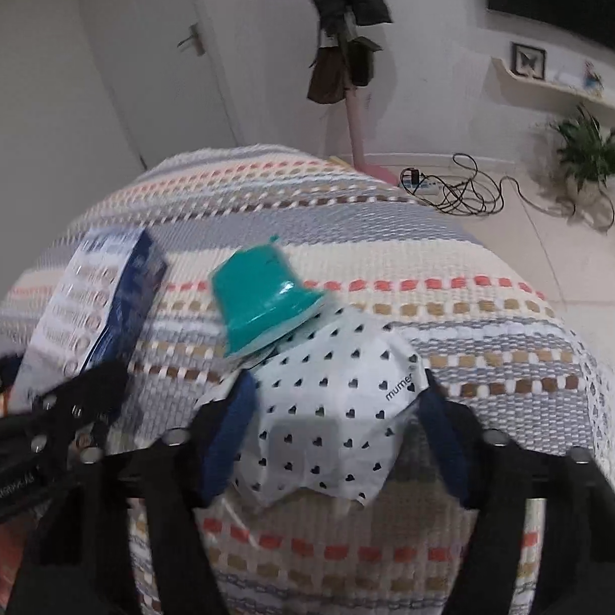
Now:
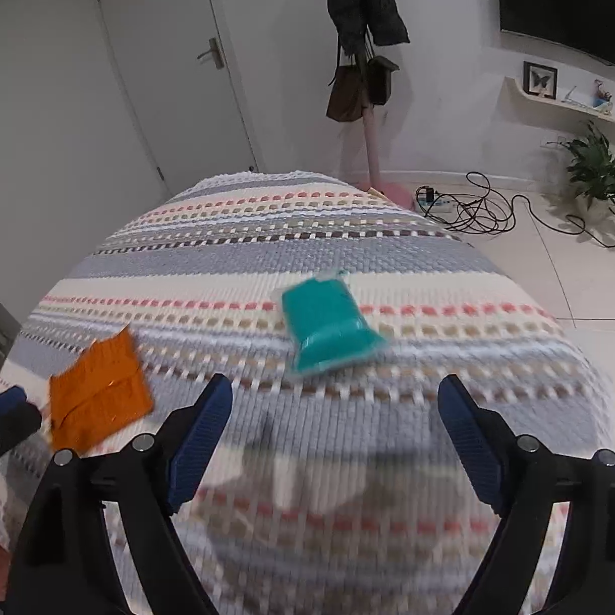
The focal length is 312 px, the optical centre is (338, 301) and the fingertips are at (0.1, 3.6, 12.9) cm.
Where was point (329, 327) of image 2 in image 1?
[254, 304]
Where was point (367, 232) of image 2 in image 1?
[318, 200]
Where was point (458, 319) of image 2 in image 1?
[419, 294]
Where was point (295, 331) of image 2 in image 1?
[221, 309]
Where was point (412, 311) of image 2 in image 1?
[363, 286]
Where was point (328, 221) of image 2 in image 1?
[278, 191]
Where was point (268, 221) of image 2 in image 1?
[216, 196]
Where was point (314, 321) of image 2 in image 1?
[238, 297]
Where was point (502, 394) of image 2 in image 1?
[471, 386]
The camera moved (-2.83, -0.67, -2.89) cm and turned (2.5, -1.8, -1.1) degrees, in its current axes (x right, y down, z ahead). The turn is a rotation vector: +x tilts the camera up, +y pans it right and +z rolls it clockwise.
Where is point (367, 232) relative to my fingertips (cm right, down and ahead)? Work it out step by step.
Same point in image 1: (318, 200)
Lens distortion: small
Corrected for the turn = (318, 200) rotated by (-2.5, 1.8, 1.1) degrees = (330, 215)
Parallax in x = 330 - 367 = -37 px
Pixels from centre = 330 - 338 = -8 px
Depth = (focal length · move right - pixels from centre · move ahead) / parallax = (312 · (-2.83) - (-8) · (-2.89)) / (-37) = (-882.96 - 23.12) / (-37) = -906.08 / (-37) = 24.5 cm
Right of the camera = (x - centre x) · depth / focal length = (367 - 338) · 24.5 / 312 = 2.3 cm
Down from the camera = (y - centre y) · depth / focal length = (232 - 301) · 24.5 / 312 = -5.4 cm
From the fingertips = (right, down, depth) - fingertips = (2.3, -5.4, 24.5) - (0.1, 3.6, 12.9) = (2.2, -9.0, 11.6) cm
Is that point where the fingertips would close? no
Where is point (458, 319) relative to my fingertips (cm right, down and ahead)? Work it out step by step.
Same point in image 1: (419, 294)
Lens distortion: too large to triangulate
Depth ≈ 18.0 cm
Right of the camera ≈ 7.3 cm
Down from the camera ≈ 1.1 cm
From the fingertips = (right, down, depth) - fingertips = (7.3, 1.1, 18.0) - (0.1, 3.6, 12.9) = (7.2, -2.5, 5.1) cm
Is that point where the fingertips would close? no
